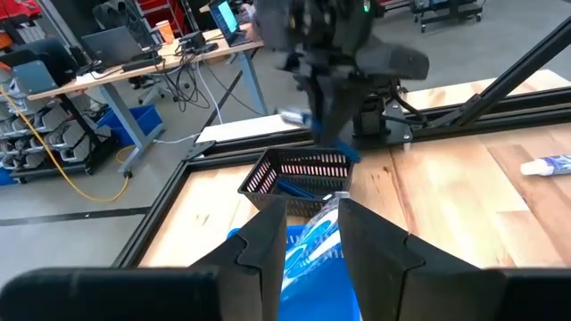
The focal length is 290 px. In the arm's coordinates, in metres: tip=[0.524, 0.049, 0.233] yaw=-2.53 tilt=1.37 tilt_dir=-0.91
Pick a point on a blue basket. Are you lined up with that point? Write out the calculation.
Blue basket: at (327, 303)
Going straight down, the gripper lands: below the image
Offset right in the image ~ -0.021 m
Offset up in the image ~ 0.102 m
Image right, in the arm's axes = (cos(yaw), sin(yaw)) = (cos(-2.53), sin(-2.53)) = (-0.819, -0.574)
Image up, in the arm's axes = (-sin(yaw), cos(yaw)) = (0.574, -0.819)
Move = offset right * image right + offset up * image up = -0.021 * (-0.819, -0.574) + 0.102 * (0.574, -0.819) = (0.076, -0.071) m
Target = tip + move = (0.524, 0.049) + (0.076, -0.071) = (0.600, -0.022) m
Distance to move = sqrt(0.076**2 + (-0.071)**2) = 0.104 m
Lined up (within 0.02 m)? 0.104 >= 0.02, so no
